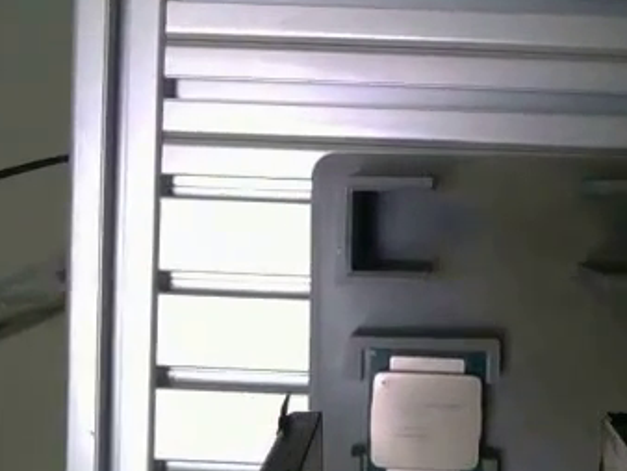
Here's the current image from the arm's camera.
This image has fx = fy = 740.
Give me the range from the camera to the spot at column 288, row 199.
30.3cm or so.
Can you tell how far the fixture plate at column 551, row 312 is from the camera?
I'd say 28.4cm.
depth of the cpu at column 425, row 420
27.9cm or so.
